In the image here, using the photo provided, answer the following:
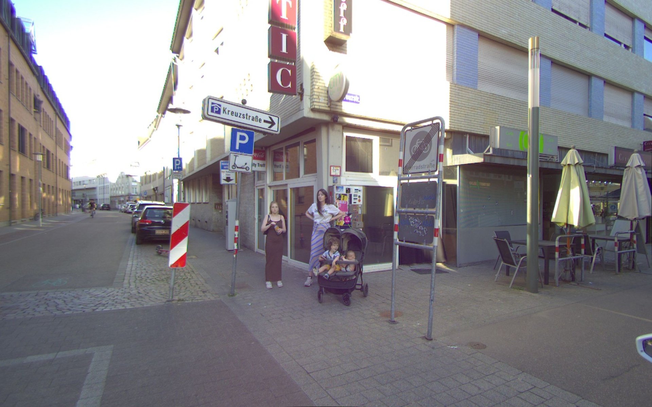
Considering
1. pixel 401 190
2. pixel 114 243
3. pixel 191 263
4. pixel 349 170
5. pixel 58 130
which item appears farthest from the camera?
pixel 58 130

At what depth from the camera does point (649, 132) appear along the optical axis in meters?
13.9

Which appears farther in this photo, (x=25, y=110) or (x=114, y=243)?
(x=25, y=110)

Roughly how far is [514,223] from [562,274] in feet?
9.54

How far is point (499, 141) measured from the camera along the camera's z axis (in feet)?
25.9

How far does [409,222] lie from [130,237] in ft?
43.8

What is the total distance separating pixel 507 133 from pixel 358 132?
3.69 meters

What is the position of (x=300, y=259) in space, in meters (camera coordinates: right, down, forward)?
(-0.70, 1.31, 8.49)

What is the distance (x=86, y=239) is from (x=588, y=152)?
18.5m

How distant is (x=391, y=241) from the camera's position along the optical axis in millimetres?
4434

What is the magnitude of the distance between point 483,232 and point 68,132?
67927mm

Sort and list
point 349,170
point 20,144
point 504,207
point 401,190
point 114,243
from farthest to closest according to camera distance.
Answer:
1. point 20,144
2. point 114,243
3. point 504,207
4. point 349,170
5. point 401,190

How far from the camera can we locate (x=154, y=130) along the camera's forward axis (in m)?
49.0

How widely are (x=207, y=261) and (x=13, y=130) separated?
83.9 ft

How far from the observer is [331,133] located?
6786 millimetres

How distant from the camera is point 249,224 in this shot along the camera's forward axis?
1088 cm

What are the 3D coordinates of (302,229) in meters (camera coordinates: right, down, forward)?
(-0.62, 0.54, 8.03)

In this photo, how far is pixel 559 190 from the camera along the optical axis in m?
6.76

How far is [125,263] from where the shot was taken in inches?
321

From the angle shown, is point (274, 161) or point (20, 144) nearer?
point (274, 161)

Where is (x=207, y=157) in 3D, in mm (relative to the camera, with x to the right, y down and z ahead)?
(-5412, -2087, 14922)

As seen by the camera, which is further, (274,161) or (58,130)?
(58,130)

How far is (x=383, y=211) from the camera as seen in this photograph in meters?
4.55
